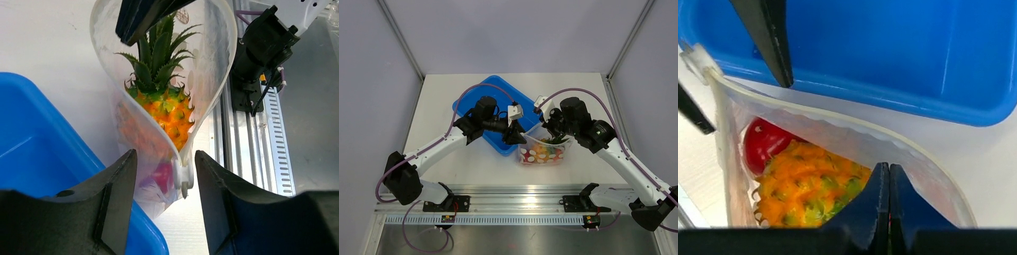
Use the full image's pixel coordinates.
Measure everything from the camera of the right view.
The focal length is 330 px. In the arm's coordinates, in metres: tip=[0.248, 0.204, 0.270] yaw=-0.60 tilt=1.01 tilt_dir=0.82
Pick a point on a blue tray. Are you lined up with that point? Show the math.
Blue tray: at (872, 5)
Going straight down, the gripper lands at: (856, 169)
Offset right in the image ≈ 0.036 m
Offset up in the image ≈ 0.206 m
Image right, in the arm's axes = (cos(yaw), sin(yaw)) = (cos(-0.60), sin(-0.60)) = (0.825, -0.565)
Image up, in the arm's axes = (-sin(yaw), cos(yaw)) = (0.565, 0.825)
Move = offset right * image right + offset up * image up = 0.036 * (0.825, -0.565) + 0.206 * (0.565, 0.825) = (0.146, 0.150) m
Target = tip + move = (0.248, 0.204) + (0.146, 0.150) = (0.394, 0.354) m
Length of the move = sqrt(0.146^2 + 0.150^2) = 0.209 m
Lined up (within 0.02 m)? 0.209 >= 0.02, so no
